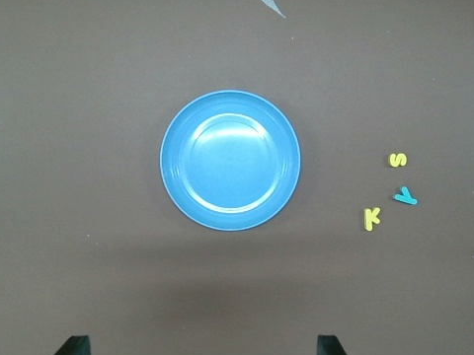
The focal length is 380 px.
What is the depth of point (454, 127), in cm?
56.0
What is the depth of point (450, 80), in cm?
55.3
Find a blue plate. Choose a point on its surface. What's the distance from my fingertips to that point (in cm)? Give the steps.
Where the fingertips would meet: pixel (205, 344), depth ≈ 16.4 cm
Blue plate: pixel (229, 151), depth ≈ 55.5 cm
Ahead = object depth − fingertip depth = 55.5 − 16.4 = 39.1 cm
Right of the fingertips ≈ 1.1 cm
Down from the fingertips ≈ -13.2 cm
Straight-line distance = √(ahead² + right² + down²) = √(39.1² + 1.1² + (-13.2)²) = 41.3 cm
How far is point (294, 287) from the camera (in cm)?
58.2
